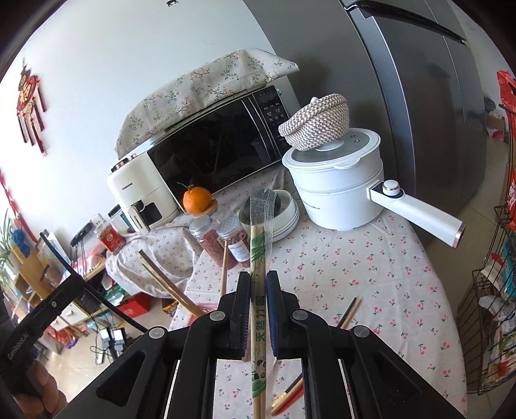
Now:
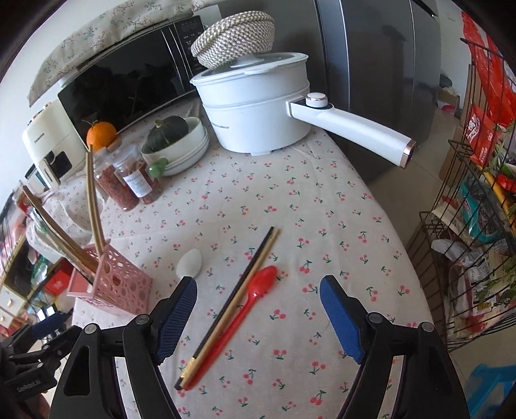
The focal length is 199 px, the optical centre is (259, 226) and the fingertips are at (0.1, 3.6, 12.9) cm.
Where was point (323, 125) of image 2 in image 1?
[396, 211]
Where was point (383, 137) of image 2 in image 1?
[441, 223]
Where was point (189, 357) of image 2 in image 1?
[281, 392]
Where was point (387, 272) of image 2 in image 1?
[435, 332]
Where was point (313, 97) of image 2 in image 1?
[389, 187]
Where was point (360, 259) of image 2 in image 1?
[417, 323]
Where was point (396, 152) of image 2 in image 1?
[450, 237]
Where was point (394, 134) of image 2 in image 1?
[449, 220]
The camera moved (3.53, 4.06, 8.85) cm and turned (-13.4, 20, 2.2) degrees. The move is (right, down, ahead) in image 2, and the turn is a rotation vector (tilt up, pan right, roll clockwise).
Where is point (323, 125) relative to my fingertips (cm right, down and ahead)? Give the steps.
Match in image 1: (396, 211)
Lens distortion: too large to triangulate
Depth ~ 25.9 cm
Right of the camera ~ 9.5 cm
Down from the camera ~ -15.2 cm
From the fingertips = (right, down, depth) - fingertips = (9.5, -15.2, 25.9) - (0.1, 3.6, 12.9) = (9.4, -18.8, 13.0) cm
Between the fingers? no
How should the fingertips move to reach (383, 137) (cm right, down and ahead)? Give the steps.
Match in image 1: (441, 223)
Lens distortion: too large to triangulate
Depth ~ 19.3 cm
Right of the camera ~ 15.3 cm
Down from the camera ~ -11.1 cm
From the fingertips = (right, down, depth) - fingertips = (15.3, -11.1, 19.3) - (0.1, 3.6, 12.9) = (15.2, -14.7, 6.4) cm
Between the fingers? no
